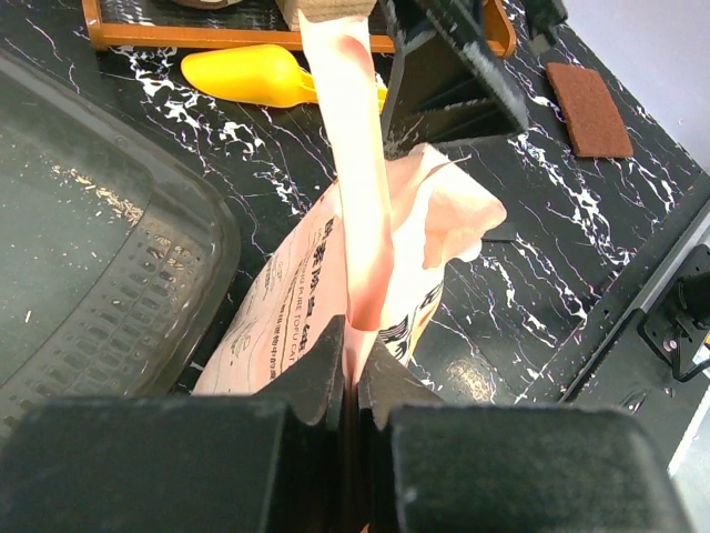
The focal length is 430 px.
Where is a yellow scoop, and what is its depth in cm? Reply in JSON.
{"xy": [262, 74], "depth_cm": 42.1}
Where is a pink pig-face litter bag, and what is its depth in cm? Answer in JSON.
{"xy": [366, 255], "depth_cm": 11.3}
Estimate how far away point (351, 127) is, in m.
0.114
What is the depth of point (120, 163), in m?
0.311
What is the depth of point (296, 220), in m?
0.415
